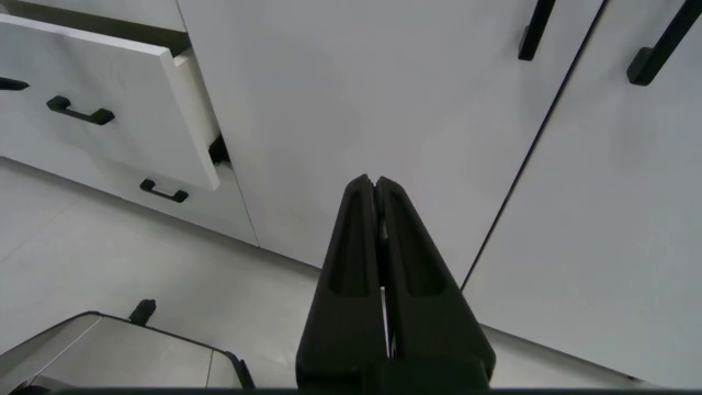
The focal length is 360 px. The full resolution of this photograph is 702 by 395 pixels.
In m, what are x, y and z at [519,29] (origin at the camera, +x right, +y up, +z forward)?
(0.130, 0.131, 0.272)

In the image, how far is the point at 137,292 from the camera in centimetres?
78.2

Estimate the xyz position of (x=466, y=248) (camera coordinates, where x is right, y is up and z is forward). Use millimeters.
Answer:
(165, -70, 504)

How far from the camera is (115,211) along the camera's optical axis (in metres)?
0.926

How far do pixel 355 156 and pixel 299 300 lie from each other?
0.440 m

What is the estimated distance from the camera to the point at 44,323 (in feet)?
2.430

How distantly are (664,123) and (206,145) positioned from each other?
522 mm

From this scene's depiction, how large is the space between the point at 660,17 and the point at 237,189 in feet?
1.828

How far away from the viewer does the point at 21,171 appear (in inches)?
39.94

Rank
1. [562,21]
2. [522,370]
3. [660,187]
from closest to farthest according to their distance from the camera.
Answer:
[562,21], [660,187], [522,370]

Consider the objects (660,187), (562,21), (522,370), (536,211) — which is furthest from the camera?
(522,370)

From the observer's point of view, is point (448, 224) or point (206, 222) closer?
point (448, 224)

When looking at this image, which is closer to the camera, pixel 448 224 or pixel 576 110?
pixel 576 110

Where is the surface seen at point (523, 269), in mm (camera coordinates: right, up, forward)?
(240, -97, 491)

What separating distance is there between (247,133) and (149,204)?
44.9cm

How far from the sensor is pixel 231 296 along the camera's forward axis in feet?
2.556

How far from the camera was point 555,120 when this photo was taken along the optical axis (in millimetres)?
313

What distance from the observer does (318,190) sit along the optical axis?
53.2cm

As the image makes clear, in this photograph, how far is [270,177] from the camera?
21.56 inches

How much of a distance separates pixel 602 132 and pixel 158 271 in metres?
0.863

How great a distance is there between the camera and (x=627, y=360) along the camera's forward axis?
22.71 inches

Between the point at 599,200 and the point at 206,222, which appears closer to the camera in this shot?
the point at 599,200

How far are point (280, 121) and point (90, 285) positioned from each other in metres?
0.666
